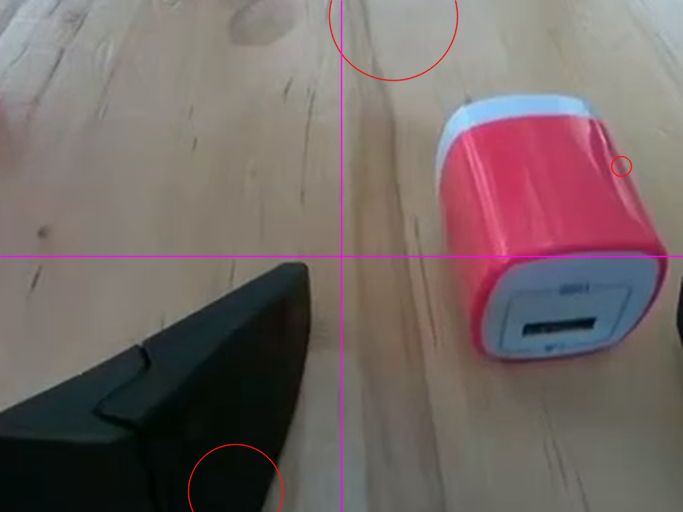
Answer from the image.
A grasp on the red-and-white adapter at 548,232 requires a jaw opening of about 2.9 centimeters.
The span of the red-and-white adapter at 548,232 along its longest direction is 4.3 centimeters.
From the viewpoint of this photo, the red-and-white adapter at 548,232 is 8.5 centimeters away.
